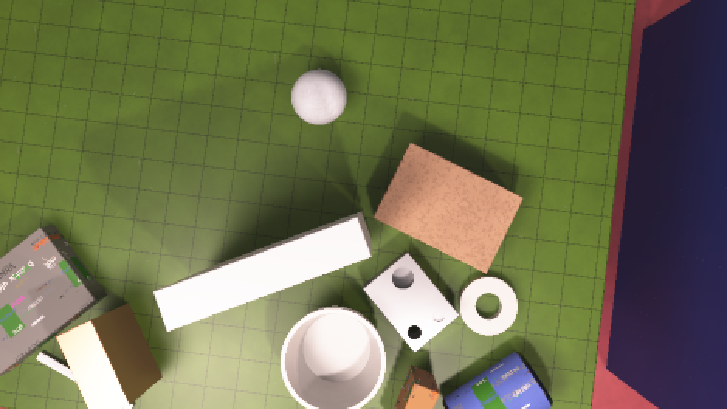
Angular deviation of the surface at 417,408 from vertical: 90 deg
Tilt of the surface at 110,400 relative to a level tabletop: 0 deg
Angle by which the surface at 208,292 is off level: 0 deg
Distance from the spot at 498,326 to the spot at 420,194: 18.9 centimeters
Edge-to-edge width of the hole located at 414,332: 1.7 centimeters
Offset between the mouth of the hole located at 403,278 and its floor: 2.7 centimeters
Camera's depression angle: 89 deg
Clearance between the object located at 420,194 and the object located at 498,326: 0.9 centimeters
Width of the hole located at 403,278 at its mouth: 2.6 centimeters
